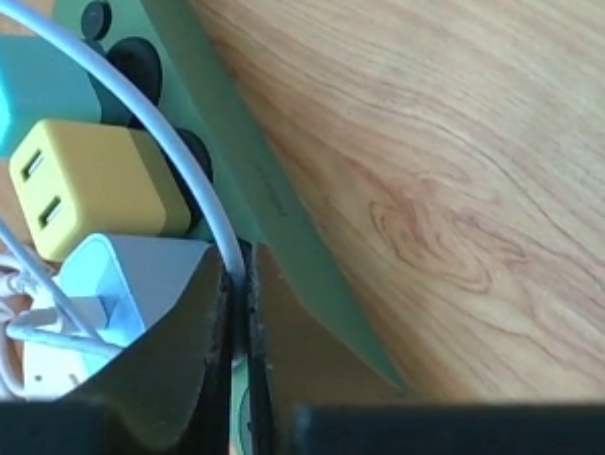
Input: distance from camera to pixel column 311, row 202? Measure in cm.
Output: 26.1
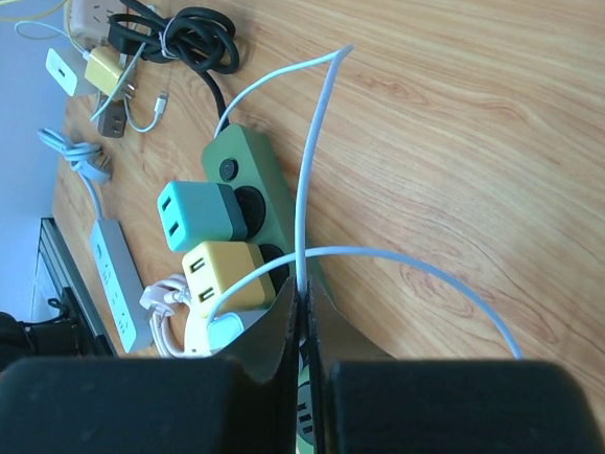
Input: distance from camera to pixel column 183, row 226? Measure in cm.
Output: 23.3
